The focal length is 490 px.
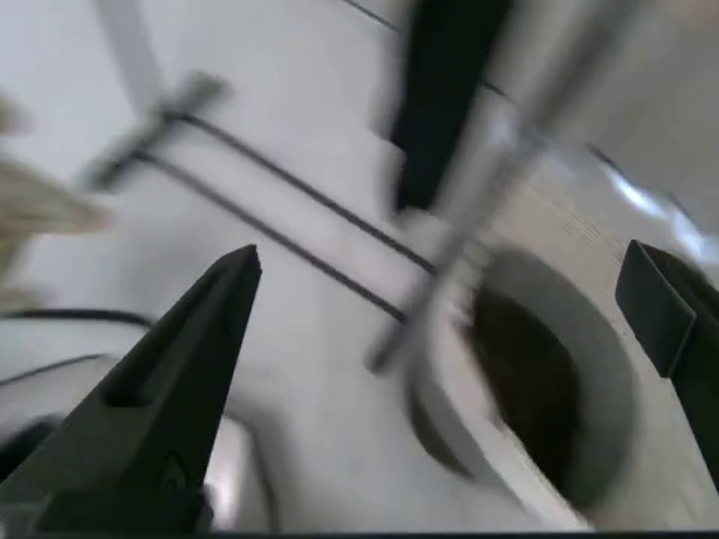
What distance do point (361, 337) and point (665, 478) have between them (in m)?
0.617

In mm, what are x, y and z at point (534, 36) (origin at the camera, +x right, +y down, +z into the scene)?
(438, -585, 1180)

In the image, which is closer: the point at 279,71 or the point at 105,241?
the point at 105,241

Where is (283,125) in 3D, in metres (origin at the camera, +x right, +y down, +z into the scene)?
(-0.186, -0.362, 1.240)

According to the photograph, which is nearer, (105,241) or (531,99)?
(105,241)

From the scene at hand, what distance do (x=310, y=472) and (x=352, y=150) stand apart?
75.8 cm

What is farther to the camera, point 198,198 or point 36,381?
point 198,198

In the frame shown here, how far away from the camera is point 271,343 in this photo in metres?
1.034

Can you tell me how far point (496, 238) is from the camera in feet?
2.818

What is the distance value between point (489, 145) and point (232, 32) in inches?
29.58

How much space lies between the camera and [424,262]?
1.146 meters

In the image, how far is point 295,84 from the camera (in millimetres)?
1294

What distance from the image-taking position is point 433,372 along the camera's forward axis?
73.7 centimetres

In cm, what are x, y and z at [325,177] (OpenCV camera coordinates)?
(-7.9, -22.5, 120.2)

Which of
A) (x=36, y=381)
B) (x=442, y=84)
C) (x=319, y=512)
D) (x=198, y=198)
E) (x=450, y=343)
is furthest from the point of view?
(x=198, y=198)

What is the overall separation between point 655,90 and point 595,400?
750 mm

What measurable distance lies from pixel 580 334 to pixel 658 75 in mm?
646

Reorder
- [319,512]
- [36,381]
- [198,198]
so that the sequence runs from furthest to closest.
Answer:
1. [198,198]
2. [319,512]
3. [36,381]

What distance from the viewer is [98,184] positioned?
1111 millimetres

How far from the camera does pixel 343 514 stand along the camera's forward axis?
932mm

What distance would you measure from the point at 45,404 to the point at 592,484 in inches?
32.44

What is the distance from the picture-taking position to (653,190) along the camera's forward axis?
131.3 cm

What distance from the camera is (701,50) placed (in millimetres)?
964
